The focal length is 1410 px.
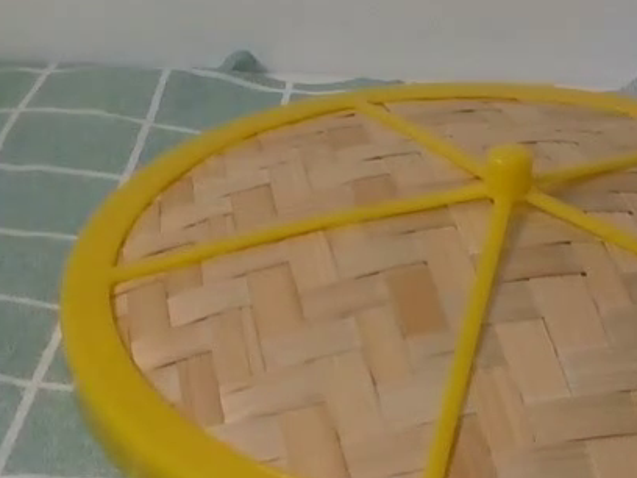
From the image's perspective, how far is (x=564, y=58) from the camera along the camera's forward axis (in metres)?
0.551

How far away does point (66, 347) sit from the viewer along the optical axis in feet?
1.265

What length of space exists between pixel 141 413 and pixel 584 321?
117mm

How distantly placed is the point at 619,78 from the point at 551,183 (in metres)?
0.143

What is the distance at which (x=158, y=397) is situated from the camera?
0.361 metres

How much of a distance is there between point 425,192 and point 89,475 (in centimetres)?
13.4

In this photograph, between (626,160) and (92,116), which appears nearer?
(626,160)

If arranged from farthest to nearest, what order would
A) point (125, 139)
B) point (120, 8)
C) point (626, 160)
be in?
point (120, 8) → point (125, 139) → point (626, 160)

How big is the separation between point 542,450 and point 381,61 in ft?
0.850

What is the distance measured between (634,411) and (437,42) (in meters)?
0.245

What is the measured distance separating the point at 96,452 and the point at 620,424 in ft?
0.445

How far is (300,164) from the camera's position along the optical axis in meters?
0.459

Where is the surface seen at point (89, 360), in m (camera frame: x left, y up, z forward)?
(0.060, -0.032, 0.377)

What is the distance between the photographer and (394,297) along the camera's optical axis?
1.258ft

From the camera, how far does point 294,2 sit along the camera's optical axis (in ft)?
1.813

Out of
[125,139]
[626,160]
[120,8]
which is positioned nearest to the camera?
[626,160]

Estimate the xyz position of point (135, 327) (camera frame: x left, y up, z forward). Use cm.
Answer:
(5.0, -2.4, 38.9)

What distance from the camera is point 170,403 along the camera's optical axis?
35.9 cm

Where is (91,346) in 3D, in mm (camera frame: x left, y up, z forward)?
(60, -29, 382)

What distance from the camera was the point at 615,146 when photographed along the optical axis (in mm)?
457

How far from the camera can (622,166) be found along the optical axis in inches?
17.31

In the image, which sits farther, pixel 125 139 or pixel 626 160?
pixel 125 139

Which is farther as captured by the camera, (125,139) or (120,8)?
(120,8)
